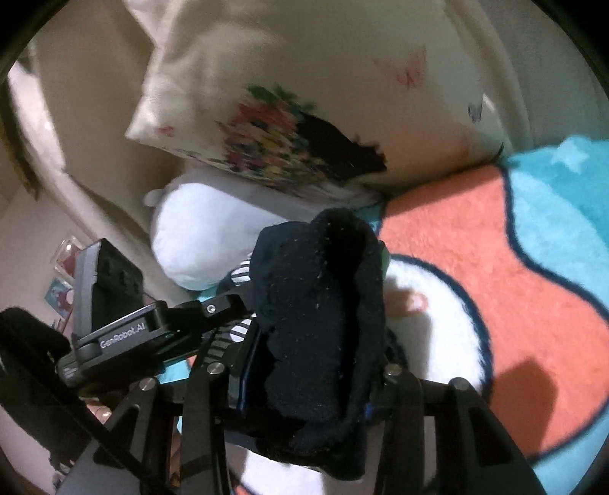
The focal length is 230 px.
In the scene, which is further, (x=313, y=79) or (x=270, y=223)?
(x=270, y=223)

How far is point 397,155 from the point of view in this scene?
0.586ft

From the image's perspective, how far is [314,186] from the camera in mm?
261

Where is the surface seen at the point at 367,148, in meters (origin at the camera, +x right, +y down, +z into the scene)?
(0.056, -0.096, 0.175)

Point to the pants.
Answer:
[320,305]

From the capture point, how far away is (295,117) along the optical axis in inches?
6.09

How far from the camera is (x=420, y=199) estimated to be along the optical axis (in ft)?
0.668

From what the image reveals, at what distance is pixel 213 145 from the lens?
0.204 metres

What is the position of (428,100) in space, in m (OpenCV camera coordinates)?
(0.093, -0.118, 0.121)

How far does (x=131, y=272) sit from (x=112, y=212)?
1.356ft

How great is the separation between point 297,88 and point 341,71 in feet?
0.112

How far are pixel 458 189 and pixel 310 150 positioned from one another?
14.2cm

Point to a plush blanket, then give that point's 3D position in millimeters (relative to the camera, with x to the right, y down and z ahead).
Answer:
(476, 248), at (129, -10, 136)

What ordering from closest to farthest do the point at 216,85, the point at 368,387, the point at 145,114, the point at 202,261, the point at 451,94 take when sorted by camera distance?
the point at 368,387
the point at 451,94
the point at 216,85
the point at 145,114
the point at 202,261

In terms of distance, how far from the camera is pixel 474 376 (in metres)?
0.096

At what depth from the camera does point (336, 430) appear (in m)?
0.081

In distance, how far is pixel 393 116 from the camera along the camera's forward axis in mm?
140

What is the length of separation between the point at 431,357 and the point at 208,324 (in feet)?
0.461

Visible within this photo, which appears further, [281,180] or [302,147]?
[281,180]
